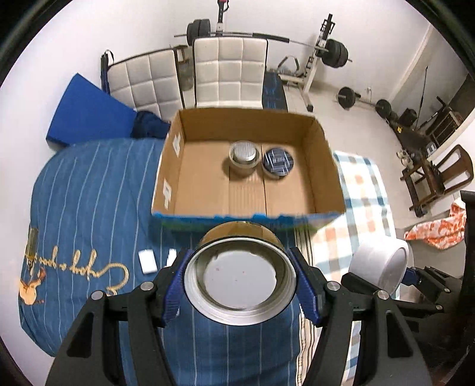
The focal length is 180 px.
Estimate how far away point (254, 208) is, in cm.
38.8
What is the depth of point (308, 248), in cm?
36.3
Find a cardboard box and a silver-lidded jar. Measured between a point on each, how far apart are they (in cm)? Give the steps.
Cardboard box: pixel (198, 193), depth ≈ 39.1 cm
Silver-lidded jar: pixel (245, 154), depth ≈ 37.6 cm
Offset in the image plane ≈ 12.9 cm
Depth offset = 39.1 - 37.6 = 1.5 cm
Distance = sqrt(offset in the image plane^2 + depth offset^2) = sqrt(12.9^2 + 1.5^2) = 13.0 cm
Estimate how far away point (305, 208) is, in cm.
39.5
